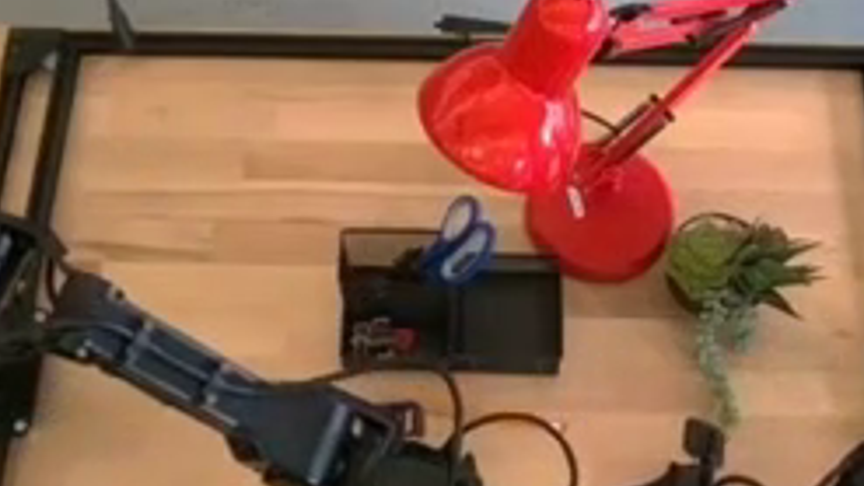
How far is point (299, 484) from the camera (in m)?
0.775
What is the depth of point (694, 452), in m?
0.898
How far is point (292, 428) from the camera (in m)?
0.767
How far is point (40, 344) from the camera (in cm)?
68.1
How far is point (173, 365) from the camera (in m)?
0.717
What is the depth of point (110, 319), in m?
0.689
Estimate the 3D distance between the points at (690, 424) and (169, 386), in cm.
42.6
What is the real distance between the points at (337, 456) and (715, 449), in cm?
31.6
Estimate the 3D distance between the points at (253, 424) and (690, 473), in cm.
36.7
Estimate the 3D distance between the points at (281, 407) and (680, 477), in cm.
34.4
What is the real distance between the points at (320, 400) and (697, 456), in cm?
31.8
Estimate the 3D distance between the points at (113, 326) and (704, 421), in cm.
47.7
